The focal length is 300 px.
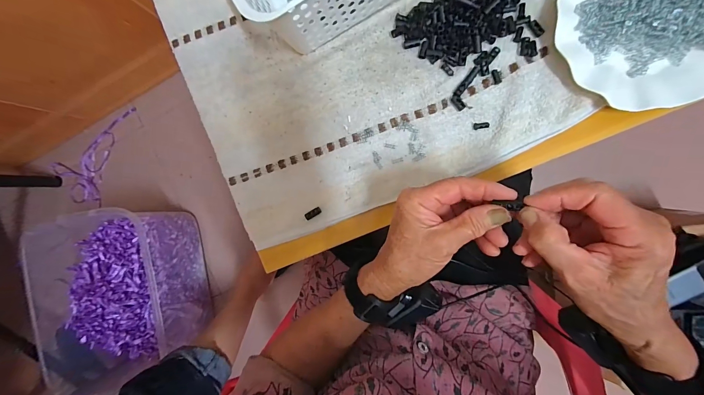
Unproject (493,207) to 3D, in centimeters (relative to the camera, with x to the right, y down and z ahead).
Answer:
(11.7, 0.8, 24.7)

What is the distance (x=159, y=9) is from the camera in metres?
0.405

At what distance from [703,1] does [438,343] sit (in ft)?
1.461

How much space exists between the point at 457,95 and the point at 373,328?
0.299 meters

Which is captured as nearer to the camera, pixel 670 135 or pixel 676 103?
pixel 676 103

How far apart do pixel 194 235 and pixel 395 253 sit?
0.813 meters

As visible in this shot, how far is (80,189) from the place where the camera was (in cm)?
95.9

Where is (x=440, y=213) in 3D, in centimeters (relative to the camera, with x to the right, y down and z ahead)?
(8.1, 1.4, 27.5)

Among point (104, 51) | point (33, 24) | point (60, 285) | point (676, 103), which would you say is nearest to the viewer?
point (676, 103)

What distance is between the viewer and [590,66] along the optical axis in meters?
0.324

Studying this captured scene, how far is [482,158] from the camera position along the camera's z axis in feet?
1.157

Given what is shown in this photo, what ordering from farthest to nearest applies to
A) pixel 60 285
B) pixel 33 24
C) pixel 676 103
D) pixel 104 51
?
1. pixel 60 285
2. pixel 104 51
3. pixel 33 24
4. pixel 676 103

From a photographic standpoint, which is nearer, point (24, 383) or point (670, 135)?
point (670, 135)

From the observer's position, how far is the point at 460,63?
1.142 ft

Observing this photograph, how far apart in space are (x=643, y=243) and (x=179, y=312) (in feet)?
3.182

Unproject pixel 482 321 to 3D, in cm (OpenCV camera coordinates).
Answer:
(17.5, 16.7, 40.3)

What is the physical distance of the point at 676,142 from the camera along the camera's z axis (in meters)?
0.753

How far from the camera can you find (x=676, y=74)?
309 millimetres

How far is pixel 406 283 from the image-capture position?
27.1cm

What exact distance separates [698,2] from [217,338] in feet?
2.910

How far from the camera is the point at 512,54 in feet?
1.123

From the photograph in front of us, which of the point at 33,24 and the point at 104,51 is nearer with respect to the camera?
the point at 33,24

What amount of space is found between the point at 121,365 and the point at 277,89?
997 mm
